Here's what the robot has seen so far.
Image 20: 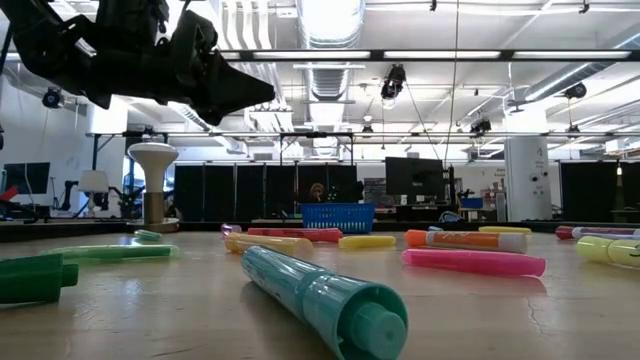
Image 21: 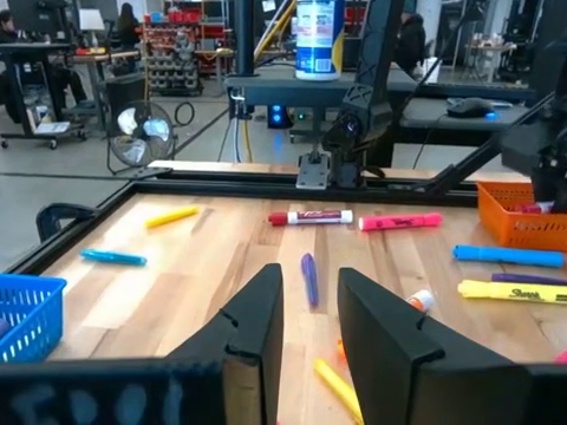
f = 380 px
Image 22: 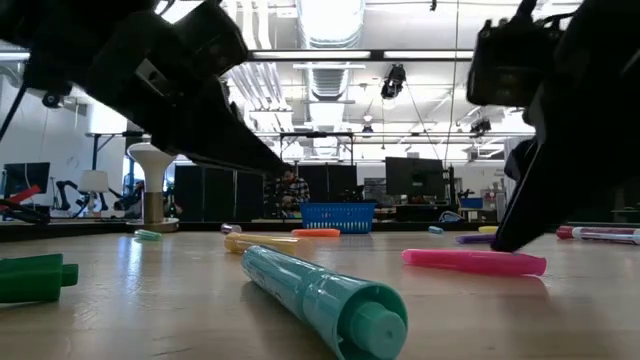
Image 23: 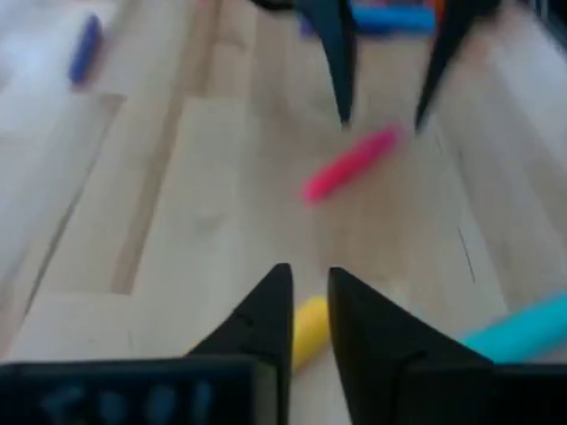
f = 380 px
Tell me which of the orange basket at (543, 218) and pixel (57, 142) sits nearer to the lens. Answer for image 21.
the orange basket at (543, 218)
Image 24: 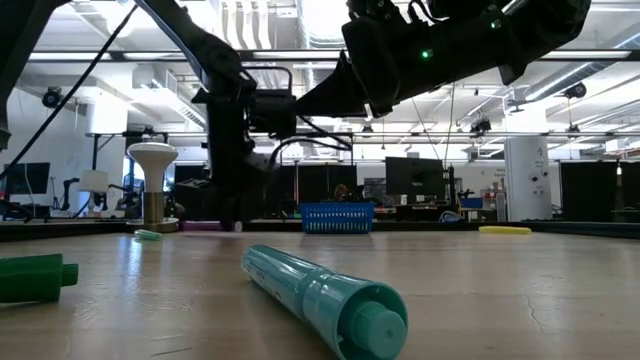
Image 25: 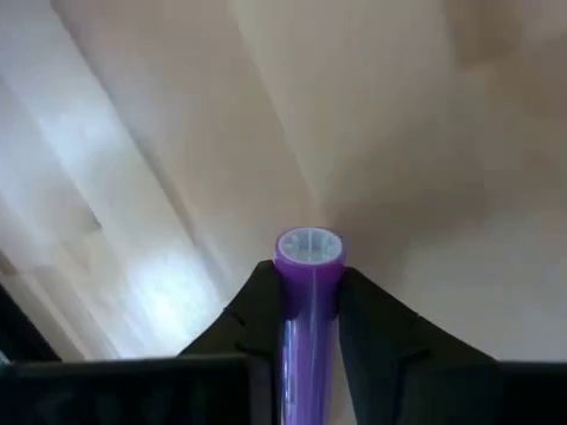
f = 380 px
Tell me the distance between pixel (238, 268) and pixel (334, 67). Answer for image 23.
12.9 cm
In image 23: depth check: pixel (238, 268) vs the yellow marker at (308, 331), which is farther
pixel (238, 268)
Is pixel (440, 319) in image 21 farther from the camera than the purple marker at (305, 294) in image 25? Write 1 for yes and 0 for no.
1
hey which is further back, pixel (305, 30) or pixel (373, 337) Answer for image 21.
pixel (305, 30)
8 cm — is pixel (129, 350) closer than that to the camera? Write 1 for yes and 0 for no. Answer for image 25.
0
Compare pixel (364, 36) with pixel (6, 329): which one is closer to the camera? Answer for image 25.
pixel (364, 36)
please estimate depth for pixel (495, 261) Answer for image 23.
19.2 cm
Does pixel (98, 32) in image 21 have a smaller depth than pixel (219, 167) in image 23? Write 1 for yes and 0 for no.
0
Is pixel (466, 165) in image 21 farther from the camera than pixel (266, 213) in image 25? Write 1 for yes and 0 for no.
1
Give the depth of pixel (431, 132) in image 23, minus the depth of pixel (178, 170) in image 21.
-44.4 cm
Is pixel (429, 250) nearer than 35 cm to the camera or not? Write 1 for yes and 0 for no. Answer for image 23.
1
